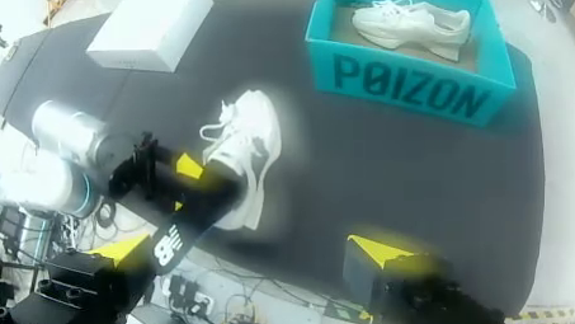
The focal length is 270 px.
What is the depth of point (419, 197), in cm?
42.5
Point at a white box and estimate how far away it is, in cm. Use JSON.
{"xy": [147, 32], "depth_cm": 68.2}
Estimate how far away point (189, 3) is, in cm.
69.2
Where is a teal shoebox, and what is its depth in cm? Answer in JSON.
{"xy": [466, 92], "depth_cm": 35.9}
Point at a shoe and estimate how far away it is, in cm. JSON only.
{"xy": [245, 146], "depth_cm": 47.4}
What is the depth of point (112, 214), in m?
1.532
